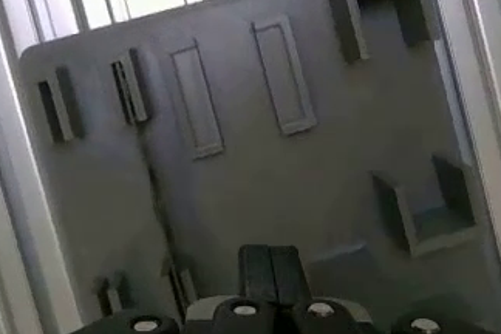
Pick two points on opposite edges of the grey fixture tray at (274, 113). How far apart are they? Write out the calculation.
Physical size ≈ 20.8 cm
Edges: (63, 234), (455, 136)
Size in the image = √((455 − 63)² + (234 − 136)²) = 404 px
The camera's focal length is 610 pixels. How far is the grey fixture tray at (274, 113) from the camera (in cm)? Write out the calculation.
Depth = focal length × physical size / size in the image = 610 × 20.8 / 404 = 31.4 cm
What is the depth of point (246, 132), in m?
0.310
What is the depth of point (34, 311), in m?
0.320
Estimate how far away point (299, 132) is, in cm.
31.1
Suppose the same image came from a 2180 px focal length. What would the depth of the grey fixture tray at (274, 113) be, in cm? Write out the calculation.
Depth = focal length × physical size / size in the image = 2180 × 20.8 / 404 = 112.2 cm
